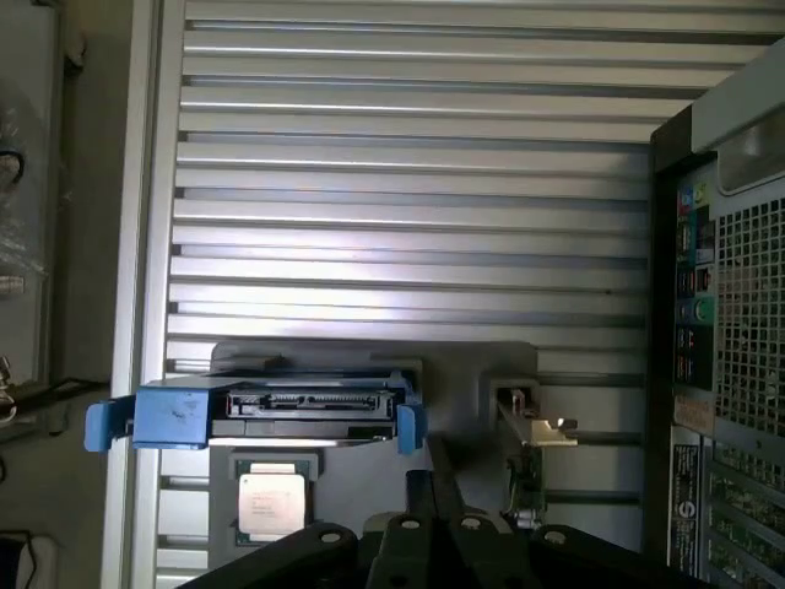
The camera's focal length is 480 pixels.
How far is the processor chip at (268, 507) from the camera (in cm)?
30.5
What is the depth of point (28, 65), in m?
1.098
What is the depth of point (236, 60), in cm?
34.1
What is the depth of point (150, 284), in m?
0.334
